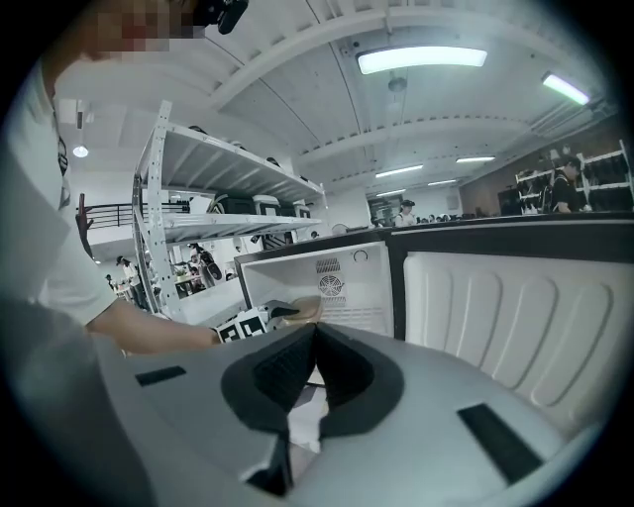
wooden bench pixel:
can't see any wooden bench
